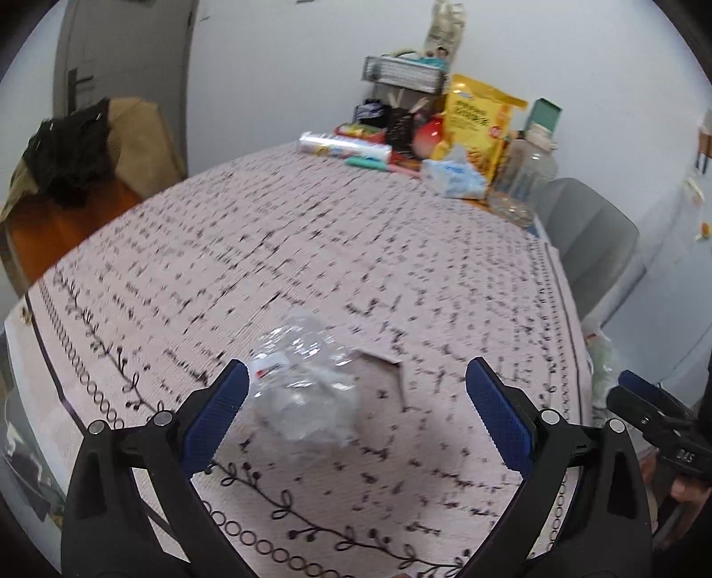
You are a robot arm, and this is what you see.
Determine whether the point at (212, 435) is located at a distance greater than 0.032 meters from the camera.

yes

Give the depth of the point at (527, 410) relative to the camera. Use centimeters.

Roughly 7.0 centimeters from the viewpoint.

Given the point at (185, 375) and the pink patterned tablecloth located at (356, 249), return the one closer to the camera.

The point at (185, 375), by the look of it.

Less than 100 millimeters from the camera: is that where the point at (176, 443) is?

yes

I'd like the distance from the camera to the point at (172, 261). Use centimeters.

Somewhere near 24.9 centimeters.

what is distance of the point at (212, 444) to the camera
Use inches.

2.8 inches.

